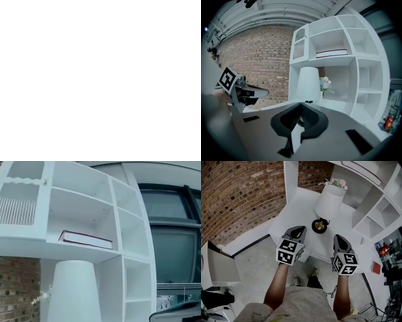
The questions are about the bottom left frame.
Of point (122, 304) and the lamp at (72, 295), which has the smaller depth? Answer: The lamp at (72, 295).
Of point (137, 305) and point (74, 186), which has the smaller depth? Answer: Point (137, 305).
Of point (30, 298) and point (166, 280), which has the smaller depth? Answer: Point (30, 298).
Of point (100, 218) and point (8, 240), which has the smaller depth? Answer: Point (8, 240).
